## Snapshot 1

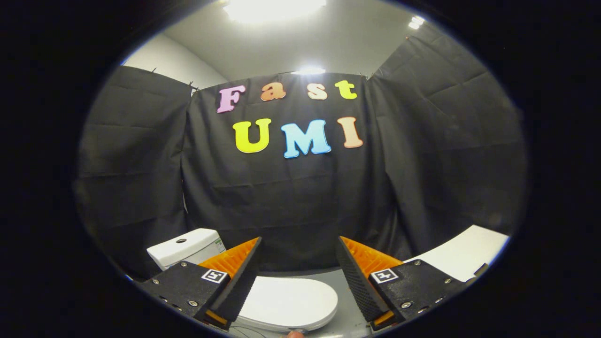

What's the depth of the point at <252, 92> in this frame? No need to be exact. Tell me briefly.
Depth: 1.18 m.
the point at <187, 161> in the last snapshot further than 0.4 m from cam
yes
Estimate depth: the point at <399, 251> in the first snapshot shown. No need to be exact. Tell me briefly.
It's about 0.76 m away.
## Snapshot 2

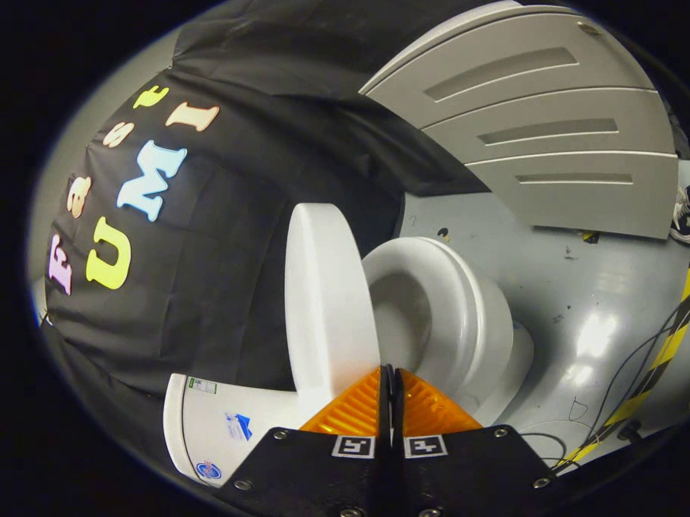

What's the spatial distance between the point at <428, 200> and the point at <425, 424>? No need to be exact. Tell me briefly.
That's roughly 0.93 m.
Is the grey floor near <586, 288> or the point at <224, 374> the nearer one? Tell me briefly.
Closer: the grey floor near <586, 288>
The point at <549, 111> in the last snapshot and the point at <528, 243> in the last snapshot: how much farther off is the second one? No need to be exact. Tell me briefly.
0.32 m.
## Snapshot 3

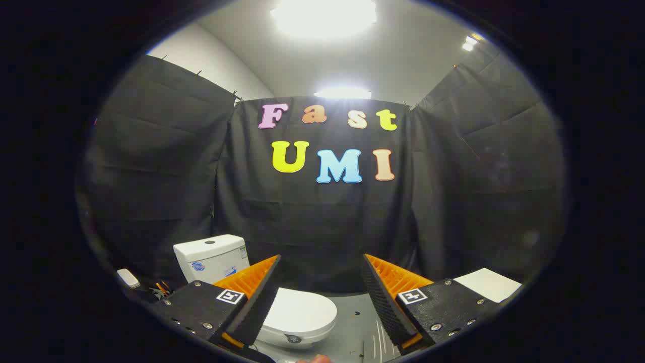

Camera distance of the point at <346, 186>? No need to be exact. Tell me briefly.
Depth: 1.20 m.
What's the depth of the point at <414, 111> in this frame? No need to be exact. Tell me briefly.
Close to 1.21 m.
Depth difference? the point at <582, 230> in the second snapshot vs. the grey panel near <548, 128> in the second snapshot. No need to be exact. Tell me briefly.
Just about 0.17 m.
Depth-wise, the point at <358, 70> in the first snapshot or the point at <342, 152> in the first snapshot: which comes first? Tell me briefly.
the point at <342, 152> in the first snapshot
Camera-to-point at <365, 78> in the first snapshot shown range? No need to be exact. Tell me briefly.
About 1.14 m from the camera.
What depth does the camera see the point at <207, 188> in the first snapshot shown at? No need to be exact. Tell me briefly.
It's 1.02 m away.
